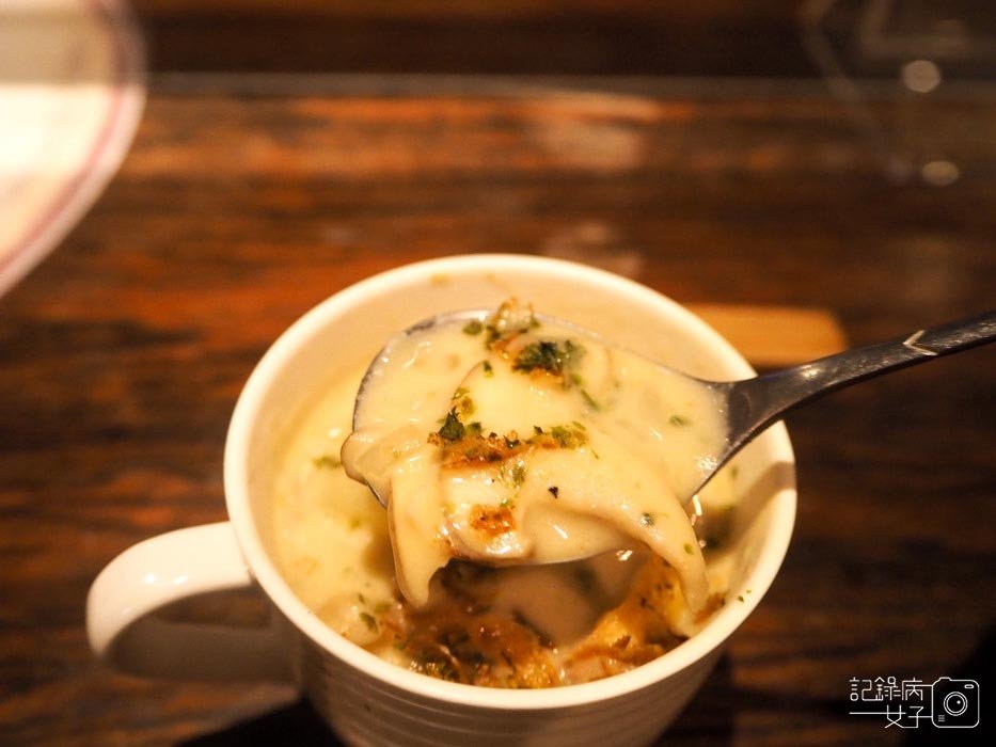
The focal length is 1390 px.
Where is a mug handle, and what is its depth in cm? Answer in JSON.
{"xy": [172, 639], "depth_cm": 20.8}
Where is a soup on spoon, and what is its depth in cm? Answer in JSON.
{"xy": [531, 448], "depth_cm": 20.4}
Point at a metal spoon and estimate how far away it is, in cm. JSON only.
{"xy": [774, 384], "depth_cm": 21.4}
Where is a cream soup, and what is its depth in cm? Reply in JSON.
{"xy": [507, 508], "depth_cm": 20.0}
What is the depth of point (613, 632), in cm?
21.0
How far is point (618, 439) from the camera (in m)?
0.211
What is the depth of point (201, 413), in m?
0.283
